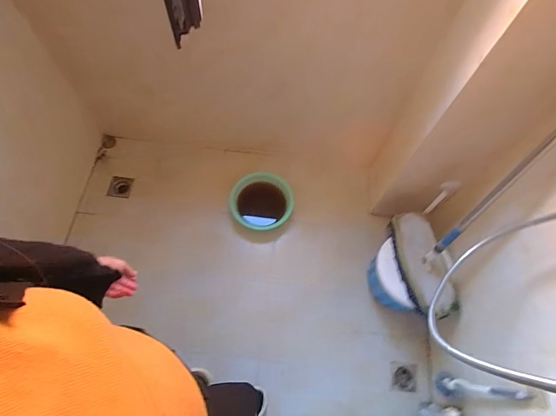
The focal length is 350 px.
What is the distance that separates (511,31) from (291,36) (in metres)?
0.65

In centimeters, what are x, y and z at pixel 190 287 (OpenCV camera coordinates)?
(-37.2, 33.8, 147.6)

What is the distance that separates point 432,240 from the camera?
1.25 meters

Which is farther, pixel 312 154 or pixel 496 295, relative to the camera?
pixel 312 154

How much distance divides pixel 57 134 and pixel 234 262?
0.97m

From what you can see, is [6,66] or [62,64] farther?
[62,64]

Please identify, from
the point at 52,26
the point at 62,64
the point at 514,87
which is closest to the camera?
the point at 514,87

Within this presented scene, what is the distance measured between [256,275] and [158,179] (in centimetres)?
65.0

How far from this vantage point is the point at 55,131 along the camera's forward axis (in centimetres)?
153.7

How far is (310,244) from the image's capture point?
1575mm

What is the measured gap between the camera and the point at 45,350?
25.0cm

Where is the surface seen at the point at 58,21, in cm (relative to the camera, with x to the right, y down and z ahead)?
(-76.2, -64.7, 121.1)

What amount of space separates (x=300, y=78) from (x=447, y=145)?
0.61m

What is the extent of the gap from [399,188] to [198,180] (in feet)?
2.98

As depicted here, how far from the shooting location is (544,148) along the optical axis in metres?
0.85

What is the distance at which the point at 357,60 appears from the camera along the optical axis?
1282 millimetres

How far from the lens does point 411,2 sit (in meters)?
1.05

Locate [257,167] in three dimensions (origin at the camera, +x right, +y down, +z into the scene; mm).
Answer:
(-101, -196, 1674)

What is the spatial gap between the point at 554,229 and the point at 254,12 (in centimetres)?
104.1

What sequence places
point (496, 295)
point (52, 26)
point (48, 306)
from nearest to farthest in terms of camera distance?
point (48, 306), point (496, 295), point (52, 26)

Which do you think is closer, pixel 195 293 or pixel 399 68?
pixel 399 68

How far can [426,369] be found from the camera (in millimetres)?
1386

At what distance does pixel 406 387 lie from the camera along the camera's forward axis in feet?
4.47
